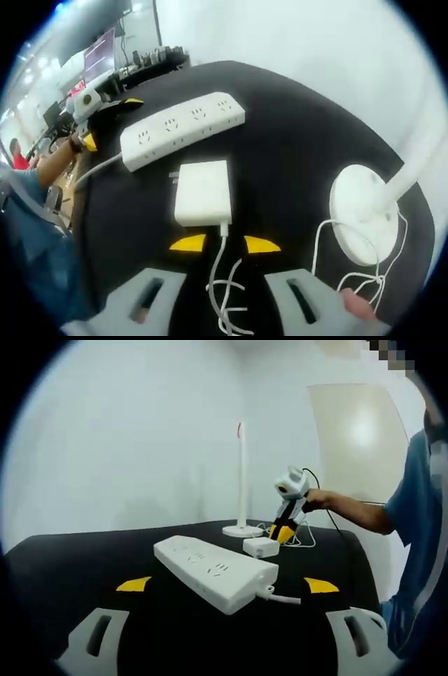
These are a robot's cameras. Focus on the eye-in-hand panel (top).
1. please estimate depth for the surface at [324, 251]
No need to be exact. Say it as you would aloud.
Eleven centimetres.
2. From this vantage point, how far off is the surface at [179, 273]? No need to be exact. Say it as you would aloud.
Six centimetres.
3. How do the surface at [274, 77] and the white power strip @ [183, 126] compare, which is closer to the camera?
The white power strip @ [183, 126].
